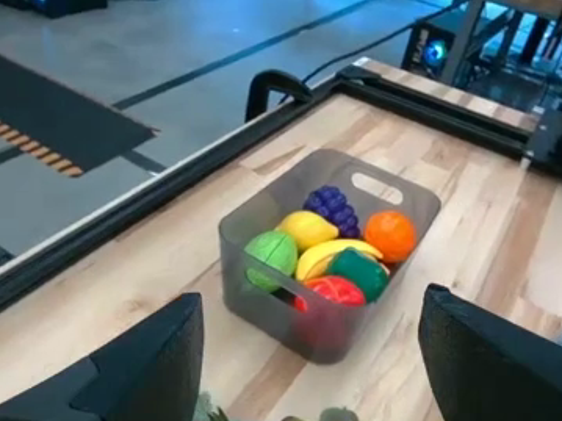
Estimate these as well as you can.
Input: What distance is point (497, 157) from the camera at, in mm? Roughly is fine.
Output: approx. 756 millimeters
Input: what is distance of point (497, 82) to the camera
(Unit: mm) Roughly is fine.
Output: approx. 3166 millimeters
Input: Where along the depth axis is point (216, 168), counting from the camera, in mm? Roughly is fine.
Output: approx. 623 millimeters
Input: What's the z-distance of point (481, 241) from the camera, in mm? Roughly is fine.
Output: approx. 588 millimeters
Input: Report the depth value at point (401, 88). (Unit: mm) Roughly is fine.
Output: approx. 874 millimeters
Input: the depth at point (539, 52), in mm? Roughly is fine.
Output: approx. 3459 millimeters
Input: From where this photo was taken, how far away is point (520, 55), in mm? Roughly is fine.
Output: approx. 3440 millimeters
